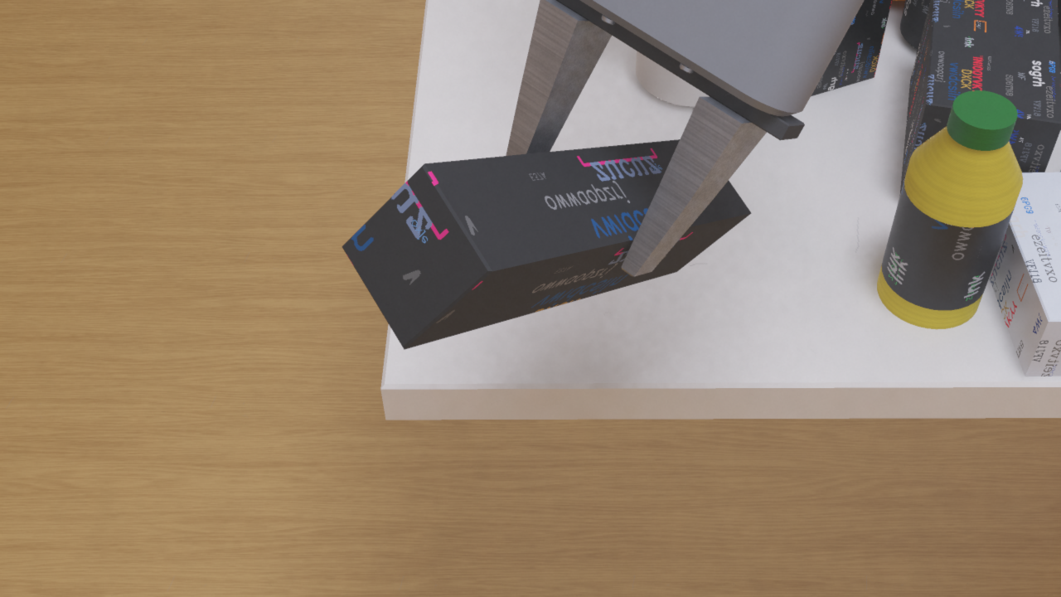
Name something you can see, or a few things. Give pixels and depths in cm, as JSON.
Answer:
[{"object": "bottle", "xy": [952, 215], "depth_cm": 61.3}]

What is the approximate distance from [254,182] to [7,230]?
0.408 meters

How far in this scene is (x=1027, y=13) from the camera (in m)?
0.739

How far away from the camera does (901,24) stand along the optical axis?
0.846 meters

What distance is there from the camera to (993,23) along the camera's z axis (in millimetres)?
732

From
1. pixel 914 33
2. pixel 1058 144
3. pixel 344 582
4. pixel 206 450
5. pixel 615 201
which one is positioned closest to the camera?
pixel 615 201

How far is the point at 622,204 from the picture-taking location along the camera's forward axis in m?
0.444

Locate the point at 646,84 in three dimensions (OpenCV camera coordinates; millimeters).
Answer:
(75, -138, 808)

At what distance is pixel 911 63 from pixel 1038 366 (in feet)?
0.891

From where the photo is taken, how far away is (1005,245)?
26.40 inches

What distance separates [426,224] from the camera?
375 mm

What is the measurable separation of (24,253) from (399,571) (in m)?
0.879

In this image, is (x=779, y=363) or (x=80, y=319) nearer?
(x=779, y=363)

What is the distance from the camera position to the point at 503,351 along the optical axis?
2.181 feet

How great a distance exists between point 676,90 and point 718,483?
98.9 centimetres

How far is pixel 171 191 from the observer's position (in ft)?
6.934

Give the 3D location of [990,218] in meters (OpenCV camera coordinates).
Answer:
(0.226, -0.039, 0.612)

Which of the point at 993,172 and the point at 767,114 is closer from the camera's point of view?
the point at 767,114
